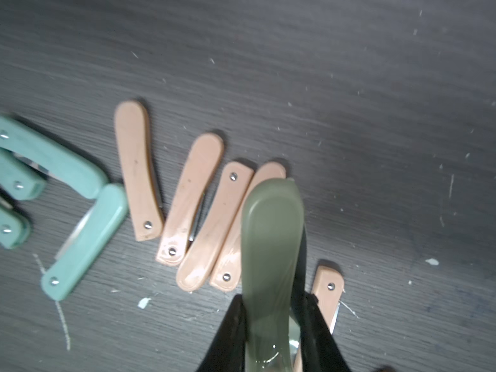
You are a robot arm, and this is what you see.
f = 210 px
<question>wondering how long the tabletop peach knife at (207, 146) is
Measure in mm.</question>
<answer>roughly 98 millimetres</answer>
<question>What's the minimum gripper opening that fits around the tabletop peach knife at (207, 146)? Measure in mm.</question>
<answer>roughly 19 millimetres</answer>
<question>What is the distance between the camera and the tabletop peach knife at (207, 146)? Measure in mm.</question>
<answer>roughly 155 millimetres</answer>
